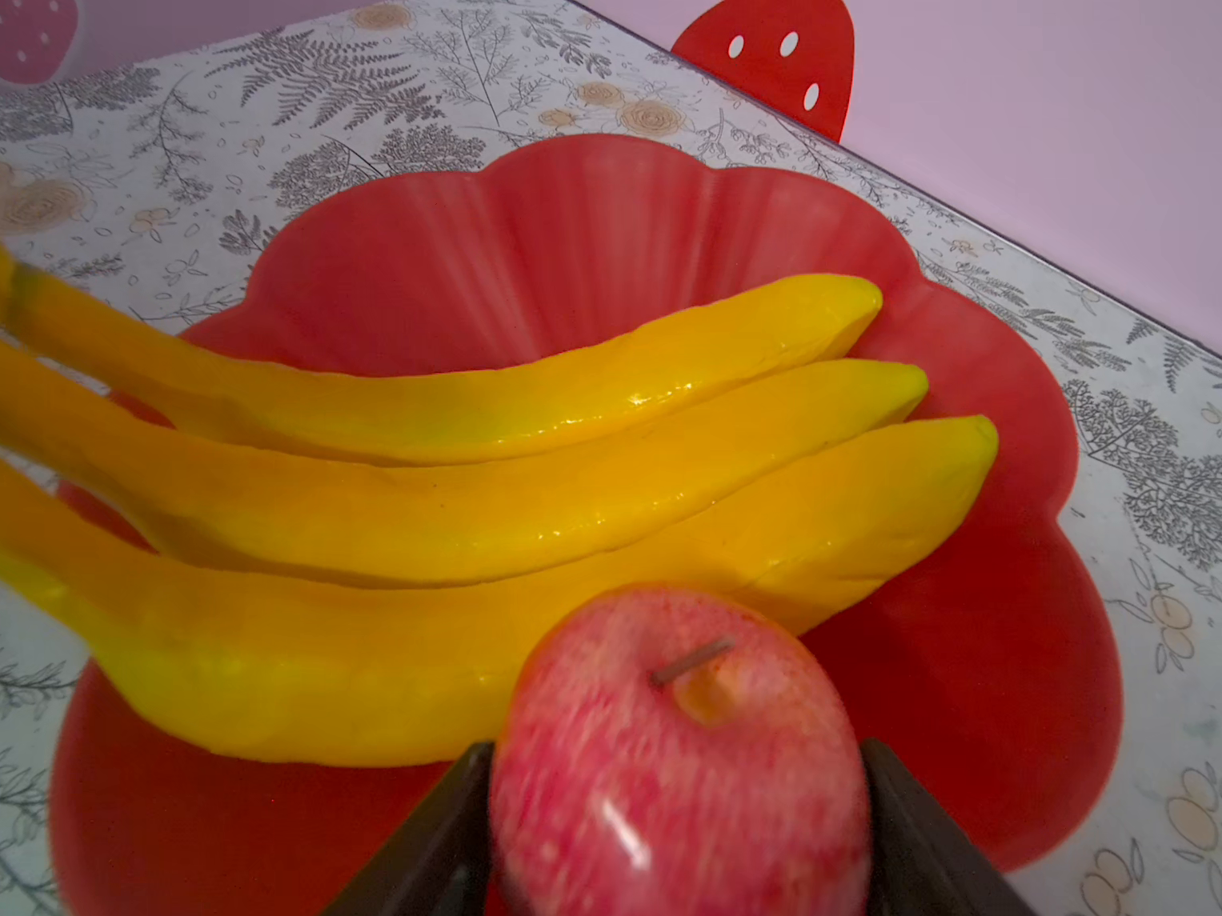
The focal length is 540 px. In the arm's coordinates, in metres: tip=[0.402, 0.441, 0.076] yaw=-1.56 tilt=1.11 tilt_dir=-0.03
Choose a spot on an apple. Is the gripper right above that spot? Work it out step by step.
Apple: at (681, 802)
Going straight down, the gripper lands at: (668, 772)
Gap right in the picture ~ 0.000 m
Gap up in the picture ~ -0.007 m
Picture right, in the arm's axes = (cos(yaw), sin(yaw)) = (cos(-1.56), sin(-1.56)) = (0.011, -1.000)
Picture up, in the arm's axes = (-sin(yaw), cos(yaw)) = (1.000, 0.011)
Move = gap right * picture right + gap up * picture up = 0.000 * (0.011, -1.000) + (-0.007) * (1.000, 0.011) = (-0.007, 0.000) m
New position = tip + move = (0.402, 0.441) + (-0.007, 0.000) = (0.395, 0.441) m
Length of the move = sqrt((-0.007)**2 + 0.000**2) = 0.007 m
Lined up (within 0.02 m)? 0.007 < 0.02, so yes
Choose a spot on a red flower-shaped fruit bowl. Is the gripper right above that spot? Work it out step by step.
Red flower-shaped fruit bowl: at (505, 265)
Going straight down, the gripper lands at: (668, 772)
Gap right in the picture ~ -0.060 m
Gap up in the picture ~ 0.166 m
Picture right, in the arm's axes = (cos(yaw), sin(yaw)) = (cos(-1.56), sin(-1.56)) = (0.011, -1.000)
Picture up, in the arm's axes = (-sin(yaw), cos(yaw)) = (1.000, 0.011)
Move = gap right * picture right + gap up * picture up = -0.060 * (0.011, -1.000) + 0.166 * (1.000, 0.011) = (0.165, 0.062) m
New position = tip + move = (0.402, 0.441) + (0.165, 0.062) = (0.567, 0.503) m
Length of the move = sqrt(0.165**2 + 0.062**2) = 0.176 m
Lined up (within 0.02 m)? 0.176 >= 0.02, so no
